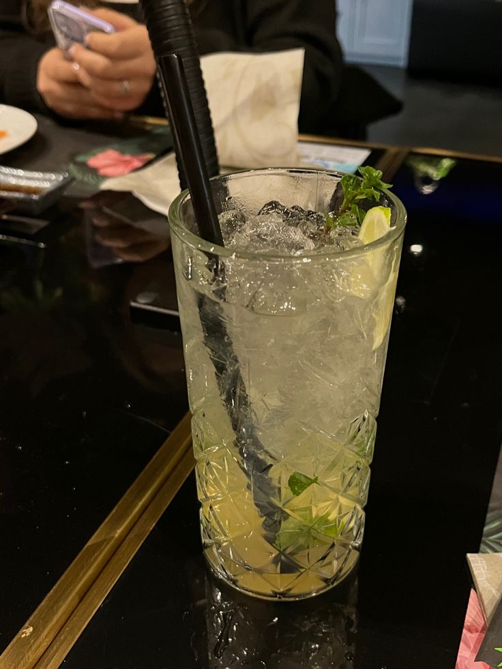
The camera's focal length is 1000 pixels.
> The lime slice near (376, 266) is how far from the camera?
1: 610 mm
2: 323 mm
2
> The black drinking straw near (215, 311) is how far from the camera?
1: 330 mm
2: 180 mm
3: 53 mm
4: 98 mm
1
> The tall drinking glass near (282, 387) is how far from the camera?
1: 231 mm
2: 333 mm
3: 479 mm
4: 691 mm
2
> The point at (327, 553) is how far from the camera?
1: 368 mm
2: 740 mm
1
